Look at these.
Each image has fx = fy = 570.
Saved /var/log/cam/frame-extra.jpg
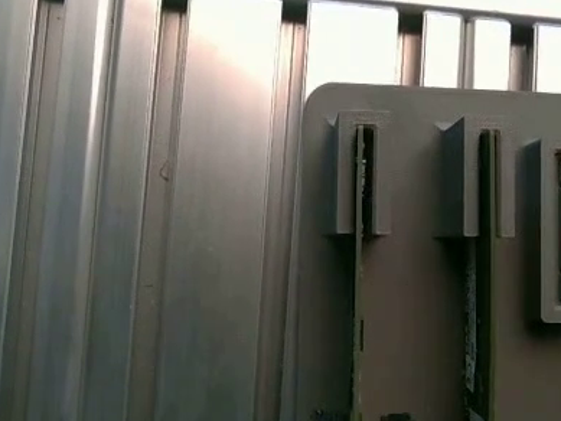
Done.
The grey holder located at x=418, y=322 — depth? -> 17.9 cm.
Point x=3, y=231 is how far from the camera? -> 19.1 cm.
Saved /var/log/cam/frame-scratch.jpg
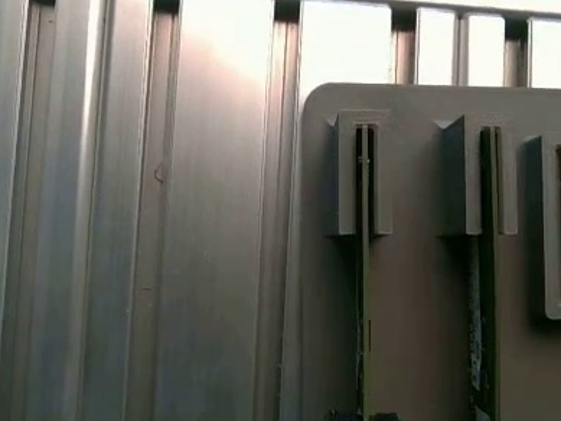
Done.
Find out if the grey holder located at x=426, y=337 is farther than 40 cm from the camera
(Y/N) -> N.
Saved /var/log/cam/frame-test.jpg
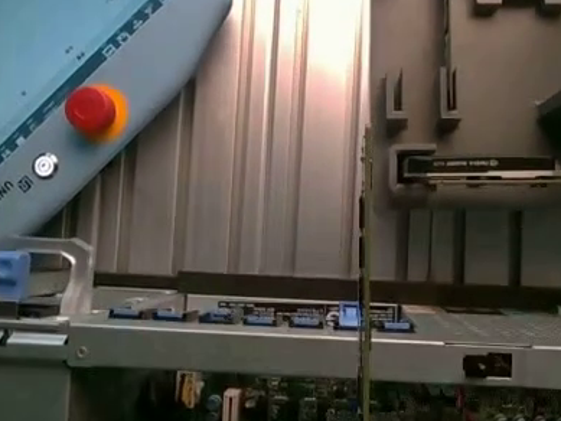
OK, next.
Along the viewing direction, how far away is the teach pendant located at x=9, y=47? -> 40.6 cm.
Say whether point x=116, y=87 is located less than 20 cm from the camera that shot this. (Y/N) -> N.
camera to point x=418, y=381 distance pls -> 22.5 cm.
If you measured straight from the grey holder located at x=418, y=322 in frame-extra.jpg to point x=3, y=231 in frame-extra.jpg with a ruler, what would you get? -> 13.6 cm.
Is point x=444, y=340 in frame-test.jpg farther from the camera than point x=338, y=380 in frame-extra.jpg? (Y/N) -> Y.
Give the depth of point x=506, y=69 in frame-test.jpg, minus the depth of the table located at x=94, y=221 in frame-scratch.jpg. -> 19.8 cm.
